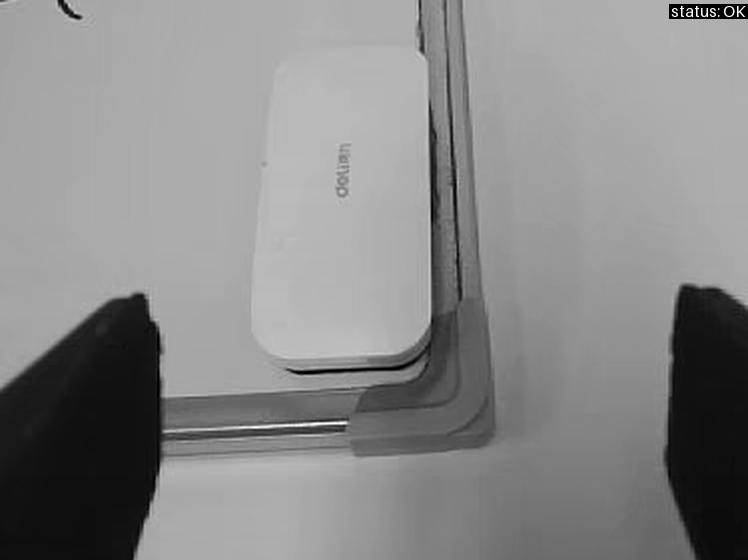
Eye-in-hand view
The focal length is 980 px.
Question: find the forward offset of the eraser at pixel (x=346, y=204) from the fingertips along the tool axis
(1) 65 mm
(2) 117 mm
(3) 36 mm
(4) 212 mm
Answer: 4

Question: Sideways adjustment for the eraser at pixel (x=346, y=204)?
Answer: left: 19 mm

